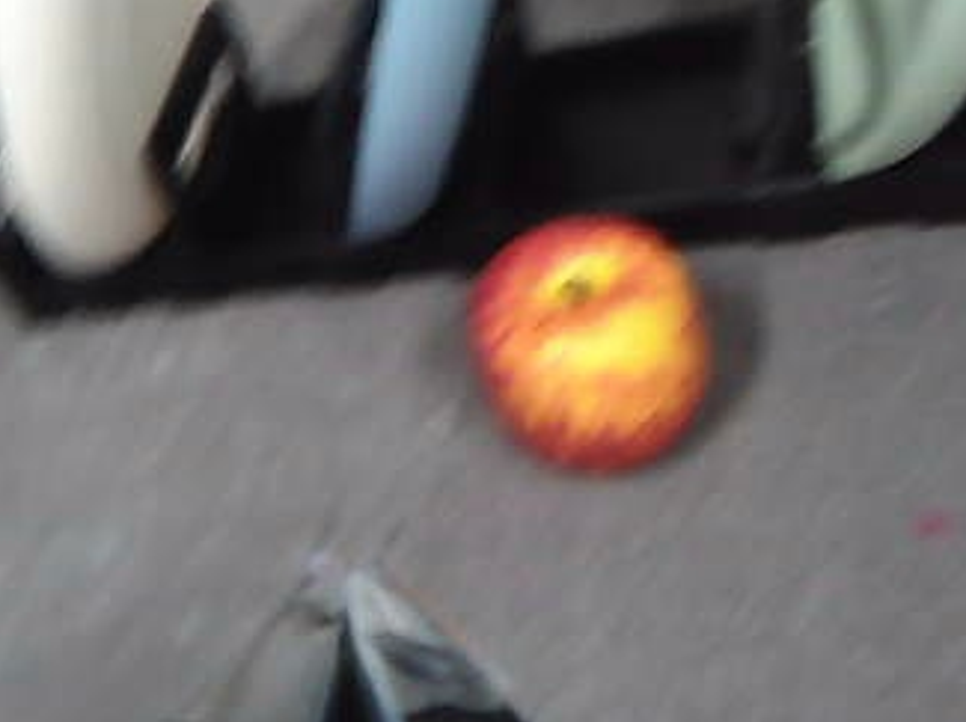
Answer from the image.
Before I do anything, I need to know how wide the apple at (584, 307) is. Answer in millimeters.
66
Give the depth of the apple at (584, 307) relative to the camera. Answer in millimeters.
389
